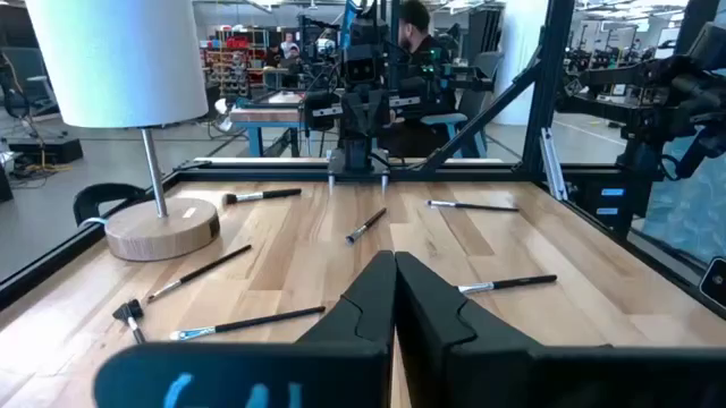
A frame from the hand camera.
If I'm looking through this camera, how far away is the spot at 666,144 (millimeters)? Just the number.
764

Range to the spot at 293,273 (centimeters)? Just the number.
43.7

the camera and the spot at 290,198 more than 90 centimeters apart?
no

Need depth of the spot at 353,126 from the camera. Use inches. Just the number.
23.0

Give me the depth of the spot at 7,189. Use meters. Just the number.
2.929

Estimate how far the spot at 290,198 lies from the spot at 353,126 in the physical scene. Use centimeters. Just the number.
18.1

